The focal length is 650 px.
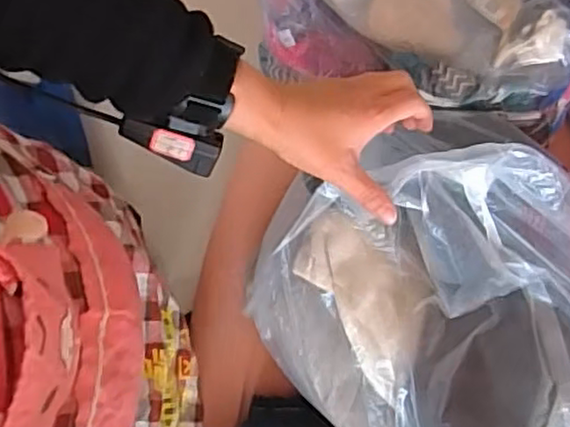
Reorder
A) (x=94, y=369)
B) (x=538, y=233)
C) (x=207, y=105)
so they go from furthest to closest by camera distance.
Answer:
(x=538, y=233)
(x=94, y=369)
(x=207, y=105)

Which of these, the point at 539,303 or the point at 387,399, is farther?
the point at 387,399

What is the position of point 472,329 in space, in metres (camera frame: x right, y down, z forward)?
(0.177, 0.108, 0.607)

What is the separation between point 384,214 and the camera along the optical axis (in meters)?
0.49

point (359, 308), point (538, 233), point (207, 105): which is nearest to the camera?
point (207, 105)

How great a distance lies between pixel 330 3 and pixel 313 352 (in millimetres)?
388

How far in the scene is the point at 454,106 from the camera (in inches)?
28.40

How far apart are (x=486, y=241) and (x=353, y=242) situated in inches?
5.99

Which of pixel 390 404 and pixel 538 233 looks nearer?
pixel 538 233

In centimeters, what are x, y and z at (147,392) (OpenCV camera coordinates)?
(-12.2, 16.2, 64.9)

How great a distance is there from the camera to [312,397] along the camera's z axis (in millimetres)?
711

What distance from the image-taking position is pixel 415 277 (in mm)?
652

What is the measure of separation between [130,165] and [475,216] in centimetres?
126.3

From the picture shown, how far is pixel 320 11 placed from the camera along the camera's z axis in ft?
2.48

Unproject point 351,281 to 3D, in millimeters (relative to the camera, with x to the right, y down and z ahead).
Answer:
(69, 68, 666)

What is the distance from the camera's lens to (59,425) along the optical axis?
1.503 feet

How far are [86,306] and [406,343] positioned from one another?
11.54 inches

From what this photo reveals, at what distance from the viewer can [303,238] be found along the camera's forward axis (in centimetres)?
67.2

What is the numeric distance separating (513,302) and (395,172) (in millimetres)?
209

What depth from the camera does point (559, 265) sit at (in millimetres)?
587

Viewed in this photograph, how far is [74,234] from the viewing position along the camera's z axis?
0.49 meters

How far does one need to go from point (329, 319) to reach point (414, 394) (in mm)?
111
